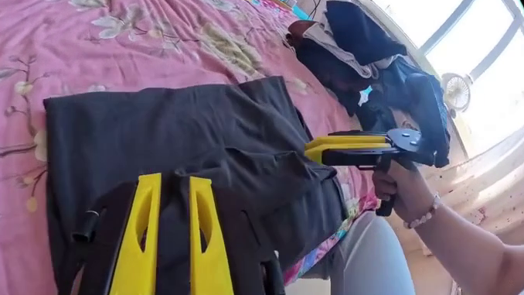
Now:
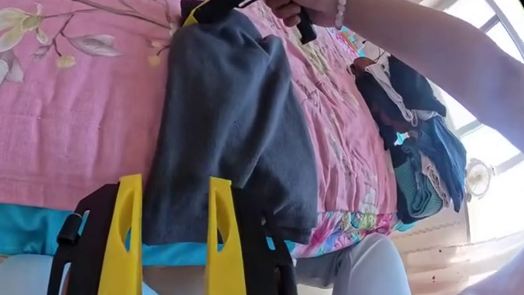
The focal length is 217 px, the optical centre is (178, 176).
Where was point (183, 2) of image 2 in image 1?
[42, 100]
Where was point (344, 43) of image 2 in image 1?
[274, 8]
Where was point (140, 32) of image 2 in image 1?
[9, 174]
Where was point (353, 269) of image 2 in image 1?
[347, 265]
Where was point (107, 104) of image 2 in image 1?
[9, 285]
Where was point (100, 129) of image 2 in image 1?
out of view
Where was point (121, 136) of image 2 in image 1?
out of view
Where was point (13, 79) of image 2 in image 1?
out of view
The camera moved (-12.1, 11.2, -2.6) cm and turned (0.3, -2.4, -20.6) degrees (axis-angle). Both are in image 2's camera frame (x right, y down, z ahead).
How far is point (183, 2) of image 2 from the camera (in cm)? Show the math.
Match in image 1: (42, 100)
Lens distortion: too large to triangulate
Depth by eye ≈ 25.9 cm
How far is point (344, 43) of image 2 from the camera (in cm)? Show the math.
Match in image 1: (274, 8)
Lens distortion: too large to triangulate
Depth by eye ≈ 83.7 cm
